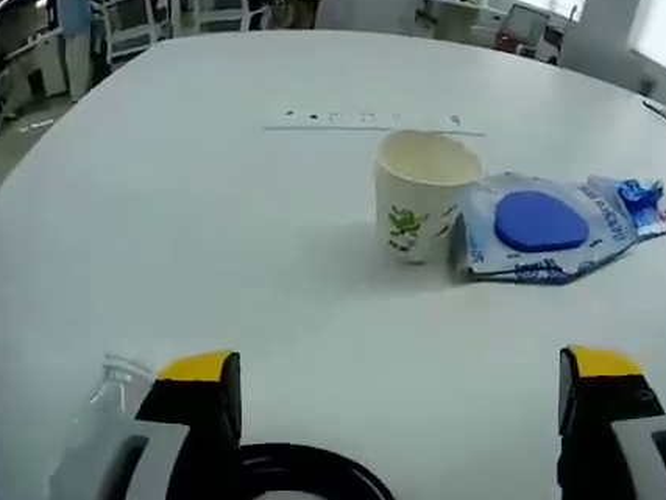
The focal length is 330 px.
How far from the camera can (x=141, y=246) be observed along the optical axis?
249mm

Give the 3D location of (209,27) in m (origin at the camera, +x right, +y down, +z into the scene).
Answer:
(-1.044, -1.618, 1.972)

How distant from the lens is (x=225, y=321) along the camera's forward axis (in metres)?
0.210

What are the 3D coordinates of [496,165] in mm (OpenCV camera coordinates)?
(188, -96, 337)

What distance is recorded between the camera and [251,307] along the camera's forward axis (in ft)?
0.715

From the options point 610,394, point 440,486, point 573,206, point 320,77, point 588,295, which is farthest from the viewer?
point 320,77

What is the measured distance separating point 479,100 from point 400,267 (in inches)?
15.88

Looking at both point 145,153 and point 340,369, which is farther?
point 145,153

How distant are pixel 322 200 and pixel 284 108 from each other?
0.199 m

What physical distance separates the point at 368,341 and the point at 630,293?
0.249 metres

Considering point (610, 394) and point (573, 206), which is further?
point (573, 206)

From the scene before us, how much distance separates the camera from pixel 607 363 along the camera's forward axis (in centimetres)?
7.6

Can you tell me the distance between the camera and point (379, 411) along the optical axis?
172mm

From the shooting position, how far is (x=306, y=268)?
24.1 cm

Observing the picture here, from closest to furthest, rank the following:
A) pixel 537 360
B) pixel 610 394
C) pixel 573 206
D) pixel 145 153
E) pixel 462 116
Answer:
pixel 610 394 < pixel 537 360 < pixel 573 206 < pixel 145 153 < pixel 462 116

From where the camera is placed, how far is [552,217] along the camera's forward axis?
26.1cm

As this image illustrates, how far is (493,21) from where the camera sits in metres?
2.322

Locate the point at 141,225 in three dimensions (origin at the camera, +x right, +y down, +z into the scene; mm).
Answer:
(-178, -17, 265)

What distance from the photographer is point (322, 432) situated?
0.540 feet

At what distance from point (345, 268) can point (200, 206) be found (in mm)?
147

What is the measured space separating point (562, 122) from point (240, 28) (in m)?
2.347

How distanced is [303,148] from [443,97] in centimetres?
27.8
